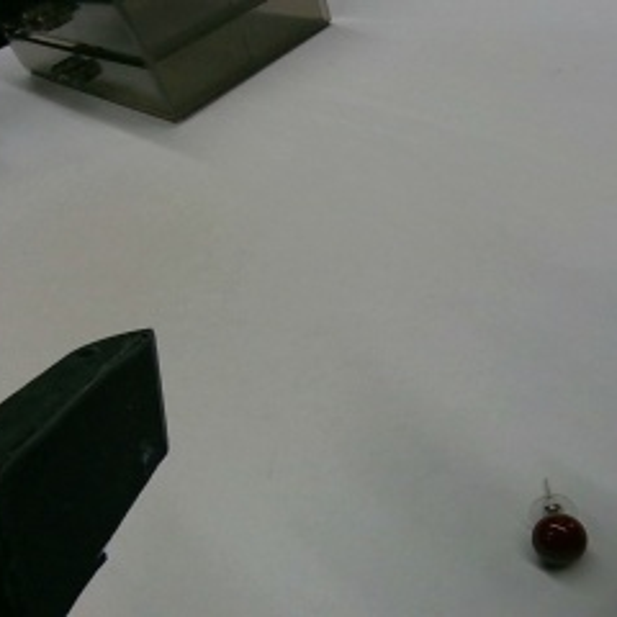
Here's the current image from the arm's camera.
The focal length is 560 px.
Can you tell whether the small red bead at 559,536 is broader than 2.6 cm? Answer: No
